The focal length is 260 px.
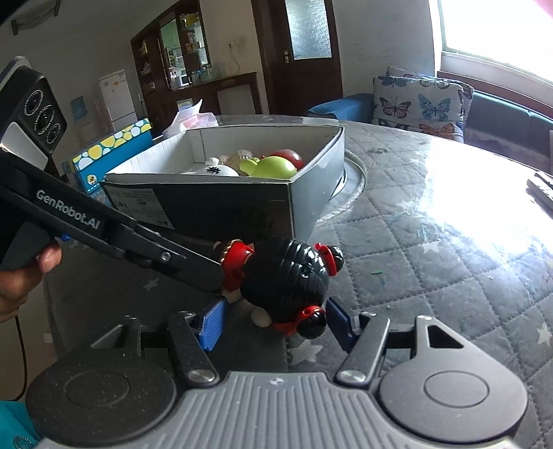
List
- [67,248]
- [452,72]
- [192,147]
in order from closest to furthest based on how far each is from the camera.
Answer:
[67,248], [192,147], [452,72]

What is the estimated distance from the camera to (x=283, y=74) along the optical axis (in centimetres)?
232.0

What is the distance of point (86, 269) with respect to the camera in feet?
0.850

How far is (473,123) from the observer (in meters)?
1.181

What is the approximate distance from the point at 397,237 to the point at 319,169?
100 mm

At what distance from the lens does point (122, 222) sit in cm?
9.6

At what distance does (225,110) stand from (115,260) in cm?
311.7

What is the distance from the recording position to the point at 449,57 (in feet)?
4.733

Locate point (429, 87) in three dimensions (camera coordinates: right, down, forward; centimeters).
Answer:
(91.4, -90.8, 113.0)

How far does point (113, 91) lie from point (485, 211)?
4.708m

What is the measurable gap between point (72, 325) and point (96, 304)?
39 mm

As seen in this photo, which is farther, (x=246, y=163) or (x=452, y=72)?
(x=452, y=72)

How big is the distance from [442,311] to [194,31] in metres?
3.860

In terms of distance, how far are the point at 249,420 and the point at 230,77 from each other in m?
2.676

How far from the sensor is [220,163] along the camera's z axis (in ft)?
1.099

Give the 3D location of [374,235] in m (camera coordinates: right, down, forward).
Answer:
(0.095, -0.003, 0.237)

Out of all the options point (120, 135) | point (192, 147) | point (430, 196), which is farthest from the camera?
point (120, 135)

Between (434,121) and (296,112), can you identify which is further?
(296,112)

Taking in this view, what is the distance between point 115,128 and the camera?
3.327 meters

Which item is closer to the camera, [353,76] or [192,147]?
[192,147]

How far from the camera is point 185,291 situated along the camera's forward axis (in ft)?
0.705

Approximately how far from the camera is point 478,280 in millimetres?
170

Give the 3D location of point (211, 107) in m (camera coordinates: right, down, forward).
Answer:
(-0.814, -1.653, 2.854)
